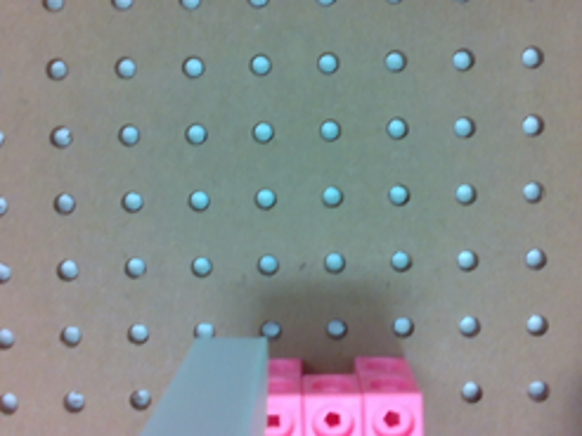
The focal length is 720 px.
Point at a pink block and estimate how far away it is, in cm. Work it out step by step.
Position in the image: (332, 401)
Edges: (306, 414), (360, 414)
Size in pixels = 360 - 306 = 54 px
Real size: about 1.8 cm
Depth = focal length * real size / size in pixels = 720 * 1.8 / 54 = 24.0 cm
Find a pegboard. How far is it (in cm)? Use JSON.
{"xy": [490, 36], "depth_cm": 27.1}
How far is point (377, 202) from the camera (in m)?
0.27
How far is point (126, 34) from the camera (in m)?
0.27
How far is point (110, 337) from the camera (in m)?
0.28
